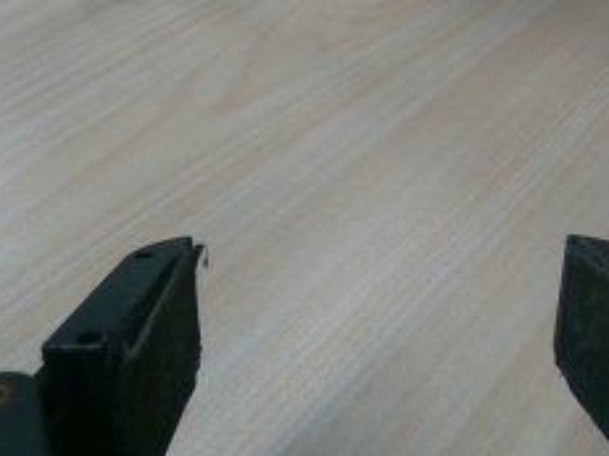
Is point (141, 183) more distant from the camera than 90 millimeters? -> yep
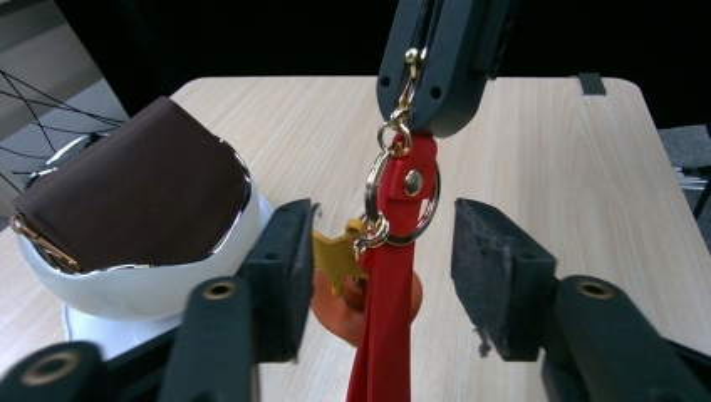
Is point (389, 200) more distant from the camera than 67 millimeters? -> yep
